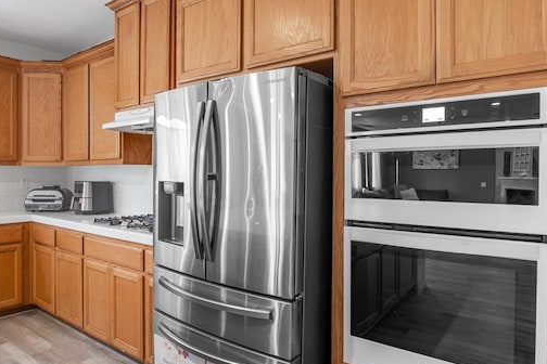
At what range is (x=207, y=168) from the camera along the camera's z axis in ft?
5.84

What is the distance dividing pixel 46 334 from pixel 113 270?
43.1 inches

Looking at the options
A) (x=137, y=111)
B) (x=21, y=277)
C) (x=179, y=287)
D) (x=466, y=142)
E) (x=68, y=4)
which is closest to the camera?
(x=466, y=142)

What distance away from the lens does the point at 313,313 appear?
5.44 feet

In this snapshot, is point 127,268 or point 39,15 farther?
point 39,15

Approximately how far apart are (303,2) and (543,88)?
3.32 ft

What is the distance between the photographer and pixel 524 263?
122 cm

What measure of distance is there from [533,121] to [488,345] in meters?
0.73

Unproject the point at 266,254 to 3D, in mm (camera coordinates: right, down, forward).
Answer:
(-29, 297, 1628)

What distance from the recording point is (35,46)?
13.5 feet

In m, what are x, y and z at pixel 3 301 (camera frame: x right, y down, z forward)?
(-2.42, 1.07, 3.53)

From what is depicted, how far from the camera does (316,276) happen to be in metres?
1.68

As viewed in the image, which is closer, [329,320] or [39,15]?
[329,320]

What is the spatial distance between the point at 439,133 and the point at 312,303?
84 cm

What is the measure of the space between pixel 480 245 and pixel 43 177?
14.4ft

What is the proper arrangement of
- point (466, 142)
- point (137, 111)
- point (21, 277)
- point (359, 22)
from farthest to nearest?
1. point (21, 277)
2. point (137, 111)
3. point (359, 22)
4. point (466, 142)

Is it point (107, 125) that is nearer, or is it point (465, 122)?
point (465, 122)

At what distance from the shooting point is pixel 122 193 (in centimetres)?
373

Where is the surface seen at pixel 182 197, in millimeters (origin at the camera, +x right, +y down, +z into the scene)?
(-478, 82, 2066)

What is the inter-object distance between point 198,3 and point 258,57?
0.58 metres

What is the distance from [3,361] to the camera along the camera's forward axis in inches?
110

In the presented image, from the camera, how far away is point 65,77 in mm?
3769

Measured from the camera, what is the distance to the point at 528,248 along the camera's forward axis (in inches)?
47.7
